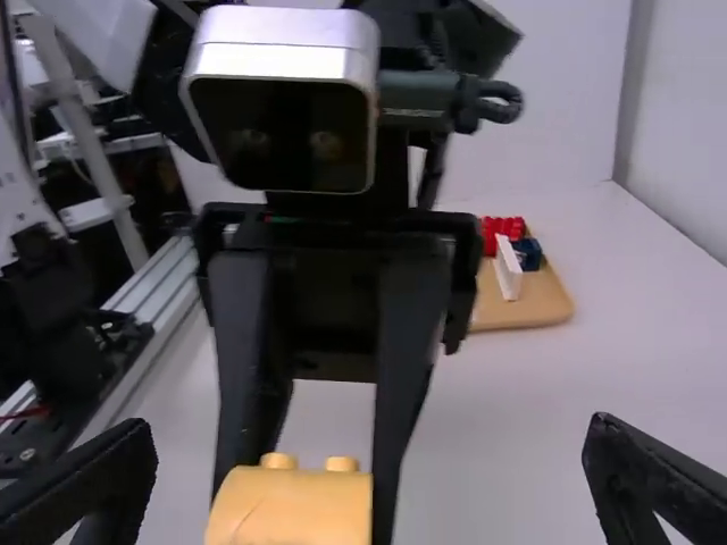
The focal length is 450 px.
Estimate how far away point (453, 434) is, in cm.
37.7
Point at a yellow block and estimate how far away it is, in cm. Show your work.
Pixel: (270, 504)
Opposite edges: (215, 499), (370, 499)
Apparent size = 370 - 215 = 155 px
Real size ~ 3.2 cm
Distance = focal length * real size / apparent size = 450 * 3.2 / 155 = 9.3 cm
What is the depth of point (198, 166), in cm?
83.1
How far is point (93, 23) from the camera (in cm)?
20.4
